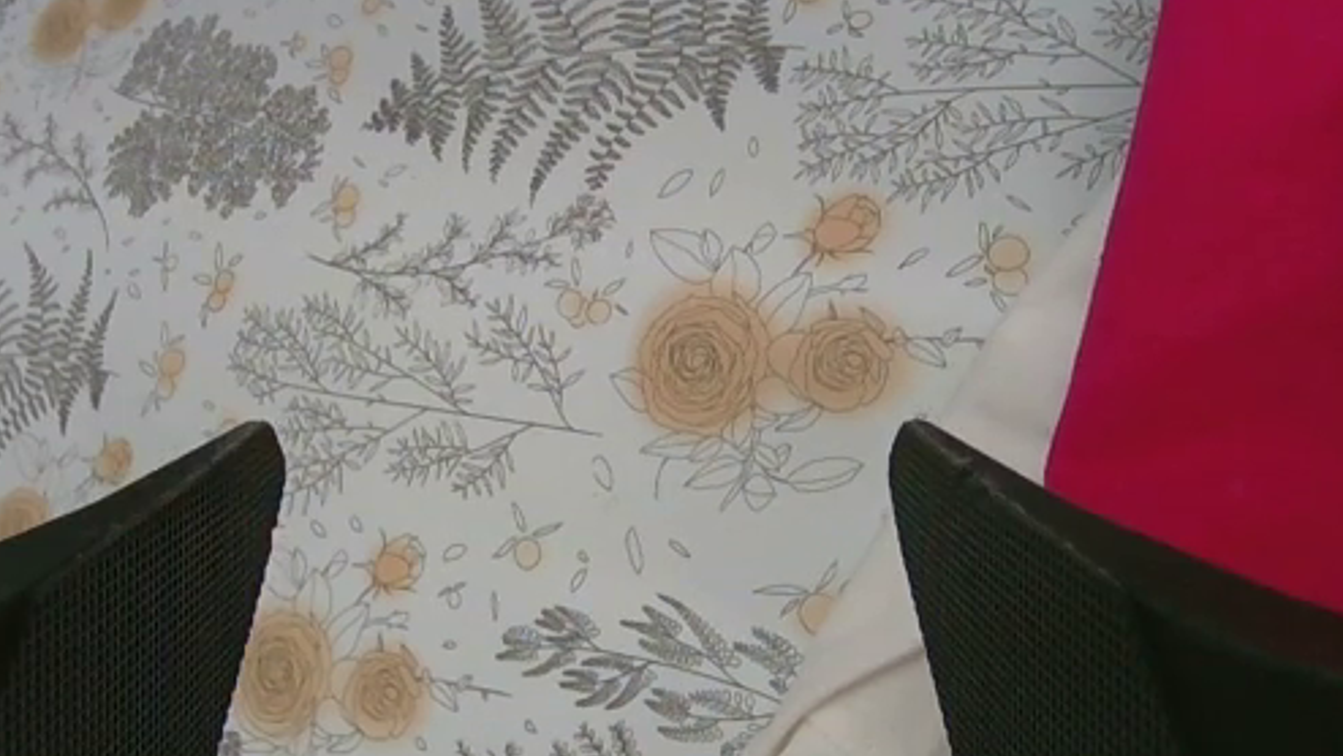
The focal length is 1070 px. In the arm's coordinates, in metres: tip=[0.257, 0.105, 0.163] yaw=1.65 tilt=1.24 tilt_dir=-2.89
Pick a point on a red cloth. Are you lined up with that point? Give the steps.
Red cloth: at (1265, 390)
Where the gripper would land if lowered straight down: (844, 551)
Gap right in the image ≈ 0.091 m
Gap up in the image ≈ 0.015 m
Image right, in the arm's axes = (cos(yaw), sin(yaw)) = (cos(1.65), sin(1.65)) = (-0.079, 0.997)
Image up, in the arm's axes = (-sin(yaw), cos(yaw)) = (-0.997, -0.079)
Move = gap right * image right + gap up * image up = 0.091 * (-0.079, 0.997) + 0.015 * (-0.997, -0.079) = (-0.022, 0.090) m
Target = tip + move = (0.257, 0.105) + (-0.022, 0.090) = (0.235, 0.195) m
Length of the move = sqrt((-0.022)^2 + 0.090^2) = 0.093 m
Lined up (within 0.02 m)? 0.093 >= 0.02, so no
